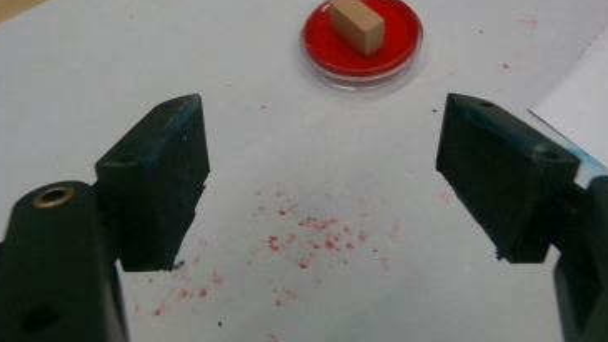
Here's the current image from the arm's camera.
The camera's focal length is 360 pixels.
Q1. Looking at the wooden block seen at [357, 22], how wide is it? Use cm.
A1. Around 2.4 cm across.

